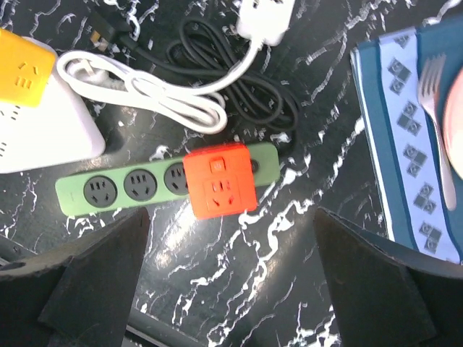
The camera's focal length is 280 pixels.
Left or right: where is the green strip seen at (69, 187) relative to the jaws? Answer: The answer is left.
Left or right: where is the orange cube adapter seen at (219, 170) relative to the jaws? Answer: The answer is left.
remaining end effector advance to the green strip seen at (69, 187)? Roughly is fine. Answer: 0.11 m forward.
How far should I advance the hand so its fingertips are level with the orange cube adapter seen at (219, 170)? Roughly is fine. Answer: It's 0.09 m.
